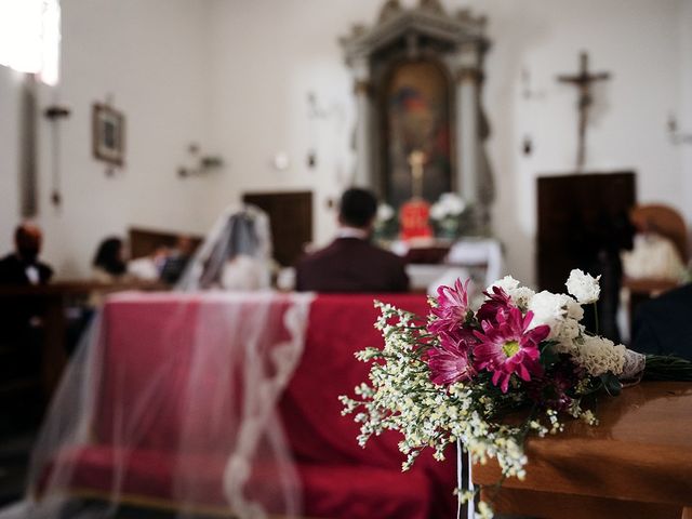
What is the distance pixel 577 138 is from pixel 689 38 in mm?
1737

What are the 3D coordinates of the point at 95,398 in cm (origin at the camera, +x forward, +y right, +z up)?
(254, -112, -62)

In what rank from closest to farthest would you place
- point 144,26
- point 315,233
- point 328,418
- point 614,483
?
point 614,483
point 328,418
point 144,26
point 315,233

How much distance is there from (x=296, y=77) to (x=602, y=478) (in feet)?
28.2

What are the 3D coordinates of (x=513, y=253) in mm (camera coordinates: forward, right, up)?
(7766, 2297, 82)

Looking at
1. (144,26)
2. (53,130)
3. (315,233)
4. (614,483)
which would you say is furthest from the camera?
(315,233)

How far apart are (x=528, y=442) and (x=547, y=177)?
24.3 feet

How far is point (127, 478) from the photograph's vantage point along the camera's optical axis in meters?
2.34

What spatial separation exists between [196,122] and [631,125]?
20.2 feet

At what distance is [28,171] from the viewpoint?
4574 millimetres

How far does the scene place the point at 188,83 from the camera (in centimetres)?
838

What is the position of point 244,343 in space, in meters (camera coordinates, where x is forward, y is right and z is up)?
(2.43, -0.44, -0.36)

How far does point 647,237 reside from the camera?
6.41 m

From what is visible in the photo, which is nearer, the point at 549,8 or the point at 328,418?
the point at 328,418

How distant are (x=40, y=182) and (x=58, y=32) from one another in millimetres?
3185

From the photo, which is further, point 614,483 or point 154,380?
point 154,380

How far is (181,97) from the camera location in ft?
26.7

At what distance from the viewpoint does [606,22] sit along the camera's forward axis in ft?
24.6

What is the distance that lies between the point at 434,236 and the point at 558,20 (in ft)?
11.2

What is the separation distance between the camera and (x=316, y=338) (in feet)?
7.57

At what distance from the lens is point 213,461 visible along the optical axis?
92.3 inches

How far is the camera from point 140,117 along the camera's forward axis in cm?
713
